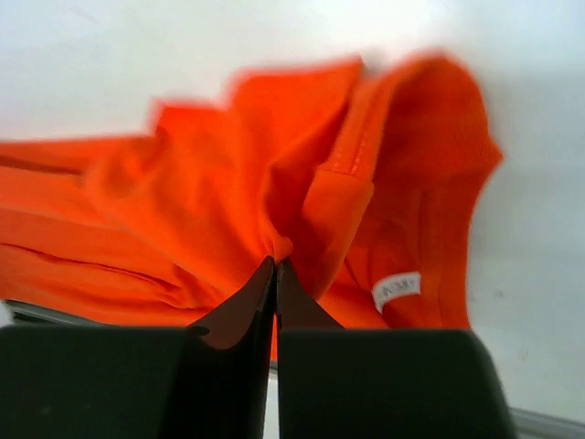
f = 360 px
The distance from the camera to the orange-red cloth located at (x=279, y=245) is 14.3 cm.
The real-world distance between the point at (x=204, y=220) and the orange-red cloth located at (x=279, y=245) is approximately 9.9 cm.
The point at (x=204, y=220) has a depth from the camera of 22.7 cm.
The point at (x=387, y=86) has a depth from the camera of 15.6 cm.
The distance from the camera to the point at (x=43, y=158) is 29.1 cm.
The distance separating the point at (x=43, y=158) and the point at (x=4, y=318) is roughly 38.3 cm.
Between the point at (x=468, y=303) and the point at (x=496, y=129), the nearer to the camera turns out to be the point at (x=496, y=129).
